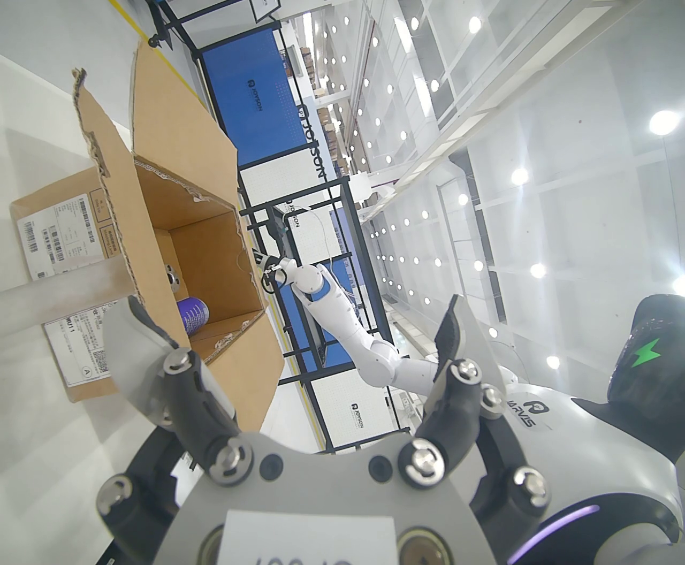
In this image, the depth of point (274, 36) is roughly 2953 mm.
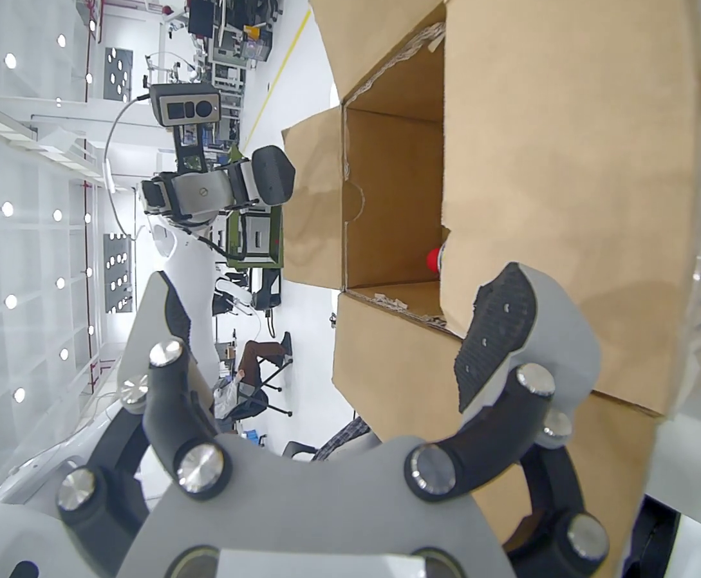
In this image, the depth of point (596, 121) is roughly 127 mm.
